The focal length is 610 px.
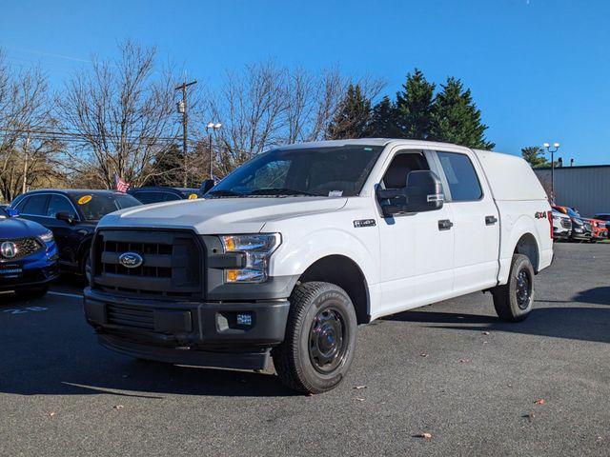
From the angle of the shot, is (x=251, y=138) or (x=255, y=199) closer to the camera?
(x=255, y=199)

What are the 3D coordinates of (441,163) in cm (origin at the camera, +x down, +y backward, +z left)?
(-67, -618, -140)

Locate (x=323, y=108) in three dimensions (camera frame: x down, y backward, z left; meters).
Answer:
(-6.05, -30.41, -0.93)

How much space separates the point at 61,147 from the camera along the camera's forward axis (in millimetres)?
33562

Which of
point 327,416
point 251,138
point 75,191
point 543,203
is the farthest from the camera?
point 251,138

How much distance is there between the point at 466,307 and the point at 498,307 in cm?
121

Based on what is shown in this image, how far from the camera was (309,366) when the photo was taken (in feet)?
14.1

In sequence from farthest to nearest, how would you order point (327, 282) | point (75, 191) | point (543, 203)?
1. point (75, 191)
2. point (543, 203)
3. point (327, 282)

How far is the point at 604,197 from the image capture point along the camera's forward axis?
50594 mm

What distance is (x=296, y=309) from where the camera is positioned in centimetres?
422

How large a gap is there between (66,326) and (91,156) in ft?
78.7

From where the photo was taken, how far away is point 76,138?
28.5m

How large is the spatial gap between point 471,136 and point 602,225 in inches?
901

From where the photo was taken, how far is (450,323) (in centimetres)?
724

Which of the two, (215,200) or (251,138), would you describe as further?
(251,138)

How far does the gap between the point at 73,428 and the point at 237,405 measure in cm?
108

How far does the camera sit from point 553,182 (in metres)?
49.5

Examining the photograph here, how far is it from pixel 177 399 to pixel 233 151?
25.5m

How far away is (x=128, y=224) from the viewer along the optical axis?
450cm

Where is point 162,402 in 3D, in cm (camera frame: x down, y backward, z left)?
(125, -434, 102)

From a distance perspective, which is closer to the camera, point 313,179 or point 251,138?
point 313,179

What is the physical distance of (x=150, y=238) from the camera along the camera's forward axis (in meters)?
4.34

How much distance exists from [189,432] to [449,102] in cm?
5050
